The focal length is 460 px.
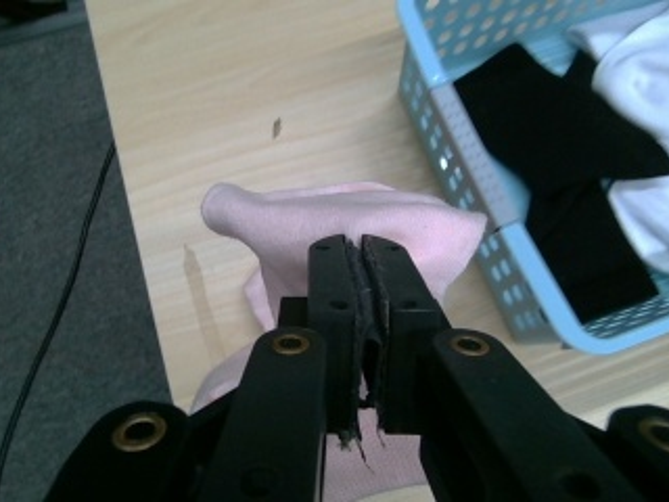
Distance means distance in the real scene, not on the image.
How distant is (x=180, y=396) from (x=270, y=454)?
24.1cm

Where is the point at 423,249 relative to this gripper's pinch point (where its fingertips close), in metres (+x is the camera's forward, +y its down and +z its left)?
(0.033, -0.008, -0.024)

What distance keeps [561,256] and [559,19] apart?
16.8 cm

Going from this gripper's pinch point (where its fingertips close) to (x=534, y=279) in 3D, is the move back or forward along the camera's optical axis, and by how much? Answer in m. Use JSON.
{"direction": "forward", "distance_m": 0.090}

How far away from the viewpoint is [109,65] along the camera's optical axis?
332 millimetres

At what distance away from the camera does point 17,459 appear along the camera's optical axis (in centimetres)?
85.1

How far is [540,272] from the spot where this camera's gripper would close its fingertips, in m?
0.125

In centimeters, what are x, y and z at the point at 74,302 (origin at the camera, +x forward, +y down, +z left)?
(93.5, 10.9, 55.2)

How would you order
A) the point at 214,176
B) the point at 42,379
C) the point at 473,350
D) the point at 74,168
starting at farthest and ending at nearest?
the point at 74,168 → the point at 42,379 → the point at 214,176 → the point at 473,350

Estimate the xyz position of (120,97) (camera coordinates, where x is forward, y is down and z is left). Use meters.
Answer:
(0.325, -0.113, 0.157)

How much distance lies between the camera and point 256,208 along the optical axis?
152 millimetres

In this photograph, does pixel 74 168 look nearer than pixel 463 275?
No

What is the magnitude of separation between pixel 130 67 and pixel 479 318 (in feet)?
1.000

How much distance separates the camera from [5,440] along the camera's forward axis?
86.1cm

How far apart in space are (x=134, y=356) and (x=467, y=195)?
83.7 centimetres

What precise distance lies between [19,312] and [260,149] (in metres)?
0.896

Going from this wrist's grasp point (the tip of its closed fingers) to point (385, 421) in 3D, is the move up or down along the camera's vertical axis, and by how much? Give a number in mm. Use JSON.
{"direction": "down", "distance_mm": 24}

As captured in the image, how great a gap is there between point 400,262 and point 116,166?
107.2 cm

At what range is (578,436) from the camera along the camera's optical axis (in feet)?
0.182

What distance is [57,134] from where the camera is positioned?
41.28 inches

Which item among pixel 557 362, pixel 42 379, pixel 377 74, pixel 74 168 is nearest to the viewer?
pixel 557 362

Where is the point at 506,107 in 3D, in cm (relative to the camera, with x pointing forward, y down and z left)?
(31.0, -9.6, -11.6)

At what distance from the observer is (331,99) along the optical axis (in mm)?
325

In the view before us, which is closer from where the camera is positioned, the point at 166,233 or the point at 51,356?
the point at 166,233

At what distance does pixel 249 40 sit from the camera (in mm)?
338

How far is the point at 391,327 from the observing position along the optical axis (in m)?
0.083

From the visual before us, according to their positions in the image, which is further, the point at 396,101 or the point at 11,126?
the point at 11,126
